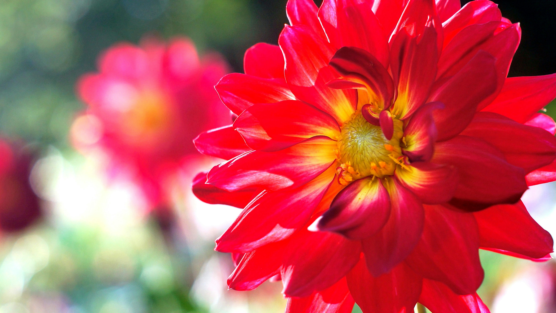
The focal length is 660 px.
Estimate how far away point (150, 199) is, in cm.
37.3
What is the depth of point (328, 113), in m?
0.195
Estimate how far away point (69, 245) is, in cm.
42.7
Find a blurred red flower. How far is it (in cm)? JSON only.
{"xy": [150, 110], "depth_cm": 42.2}
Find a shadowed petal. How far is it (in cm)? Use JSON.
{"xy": [274, 215], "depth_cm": 18.2}
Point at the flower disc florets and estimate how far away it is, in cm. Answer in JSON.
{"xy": [367, 149], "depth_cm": 19.3}
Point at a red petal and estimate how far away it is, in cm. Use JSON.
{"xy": [276, 167], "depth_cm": 18.6}
